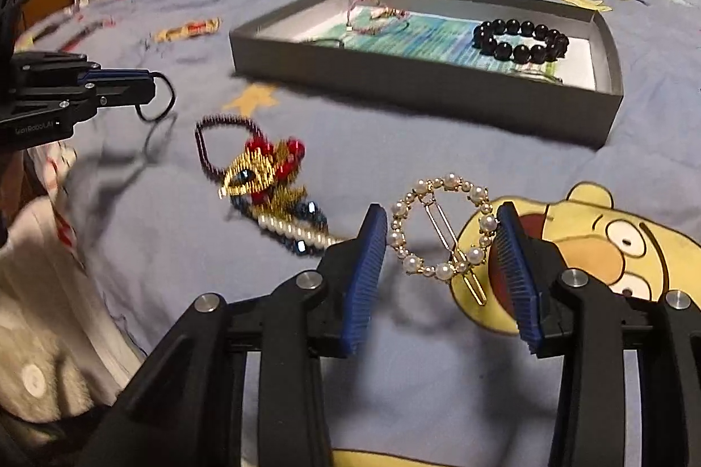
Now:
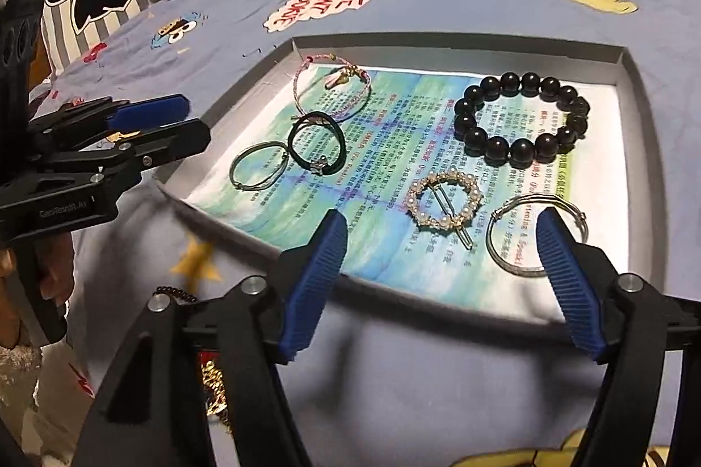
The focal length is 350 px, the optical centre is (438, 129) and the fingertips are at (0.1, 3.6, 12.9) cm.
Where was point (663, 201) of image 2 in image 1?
[619, 81]
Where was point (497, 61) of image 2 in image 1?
[504, 13]
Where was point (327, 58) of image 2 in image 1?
[373, 2]
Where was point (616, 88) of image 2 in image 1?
[588, 40]
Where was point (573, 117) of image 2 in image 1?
[557, 42]
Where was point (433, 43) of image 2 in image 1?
out of view
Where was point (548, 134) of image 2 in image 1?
[539, 45]
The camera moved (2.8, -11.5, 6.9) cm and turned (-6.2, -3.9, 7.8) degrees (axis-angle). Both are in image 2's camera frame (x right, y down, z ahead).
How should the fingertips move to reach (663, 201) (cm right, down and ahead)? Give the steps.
In image 1: (619, 81)
Lens distortion: too large to triangulate
Estimated depth ≈ 12.5 cm
Right of the camera ≈ 9.6 cm
Down from the camera ≈ 3.1 cm
Offset = (right, down, depth) - fingertips = (9.6, 3.1, 12.5) - (0.1, 3.6, 12.9) = (9.5, -0.5, -0.4) cm
Between the fingers? no
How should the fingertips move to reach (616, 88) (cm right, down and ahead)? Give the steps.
In image 1: (588, 40)
Lens distortion: too large to triangulate
Estimated depth ≈ 22.8 cm
Right of the camera ≈ 12.8 cm
Down from the camera ≈ -2.9 cm
Offset = (right, down, depth) - fingertips = (12.8, -2.9, 22.8) - (0.1, 3.6, 12.9) = (12.7, -6.5, 9.9) cm
Between the fingers? no
